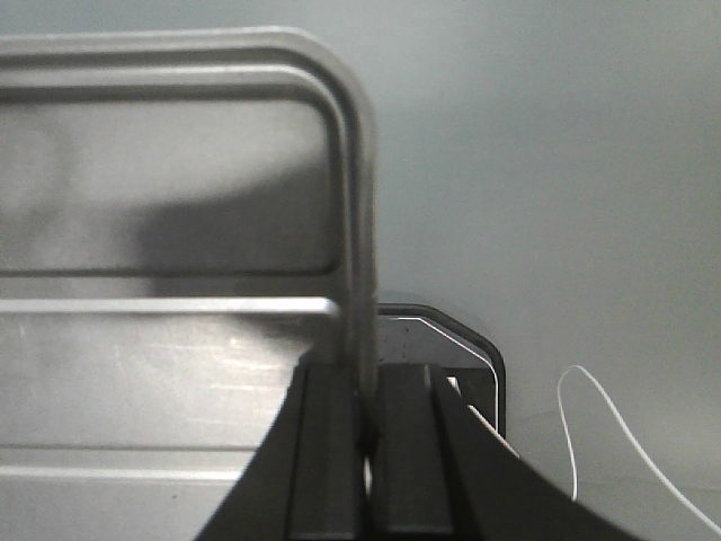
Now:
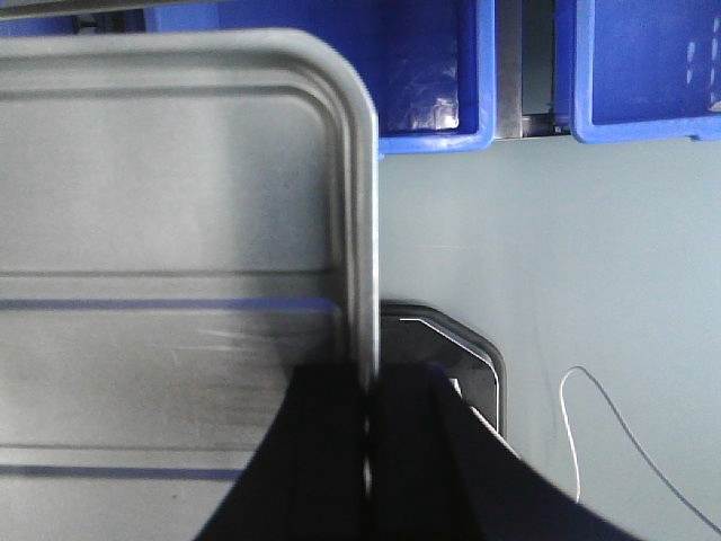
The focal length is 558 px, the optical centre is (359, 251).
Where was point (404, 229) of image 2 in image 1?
[400, 226]
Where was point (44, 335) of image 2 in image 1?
out of view
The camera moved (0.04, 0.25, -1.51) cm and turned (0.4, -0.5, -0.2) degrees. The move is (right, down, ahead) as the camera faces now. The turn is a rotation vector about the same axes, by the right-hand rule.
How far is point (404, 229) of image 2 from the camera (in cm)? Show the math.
Same point in image 1: (400, 226)
Lens distortion: small
With the camera's turn undone = (400, 226) rotated by (-0.4, 0.5, 0.2) degrees = (405, 230)
Shift in x = 405 − 404 = 1 px, too small to triangulate
Depth by eye ≈ 101.0 cm
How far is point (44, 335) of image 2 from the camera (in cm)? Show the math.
Same point in image 1: out of view, so can't triangulate
Depth by eye ≈ 13.1 cm
